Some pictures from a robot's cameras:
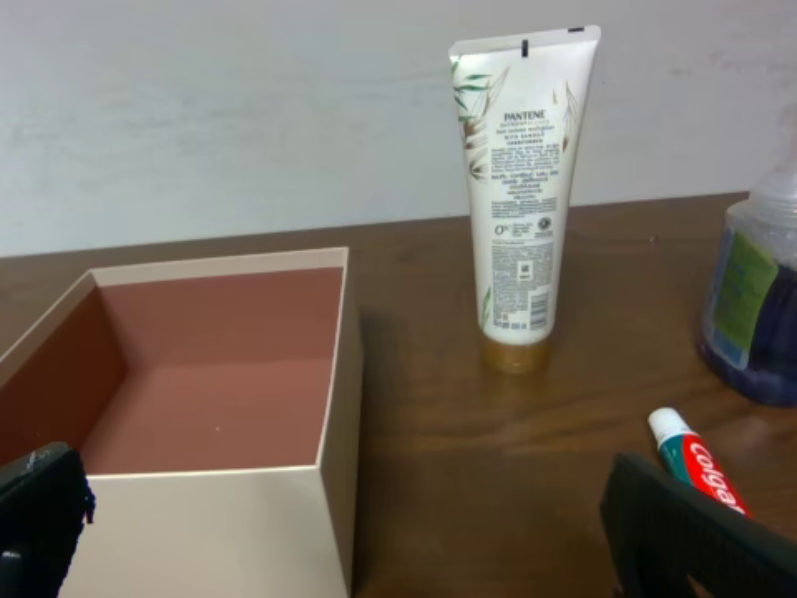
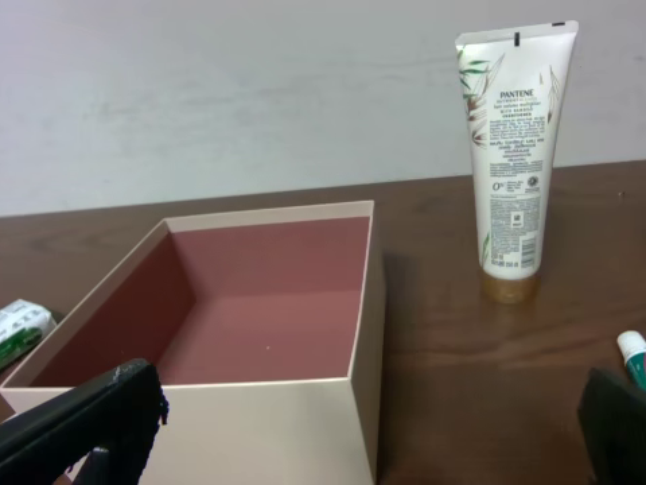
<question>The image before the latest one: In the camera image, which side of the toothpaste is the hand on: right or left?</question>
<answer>Left.</answer>
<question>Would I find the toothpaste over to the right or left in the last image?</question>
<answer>Left.</answer>
